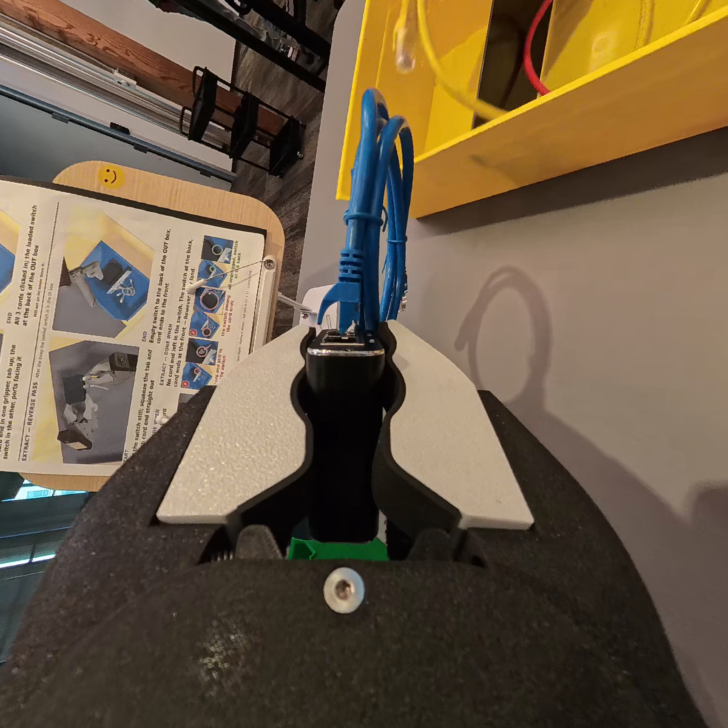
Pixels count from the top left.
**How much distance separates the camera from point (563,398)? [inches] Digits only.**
10.3

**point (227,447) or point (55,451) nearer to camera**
point (227,447)

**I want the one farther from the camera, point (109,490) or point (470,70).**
point (470,70)

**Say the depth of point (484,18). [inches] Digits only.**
13.2

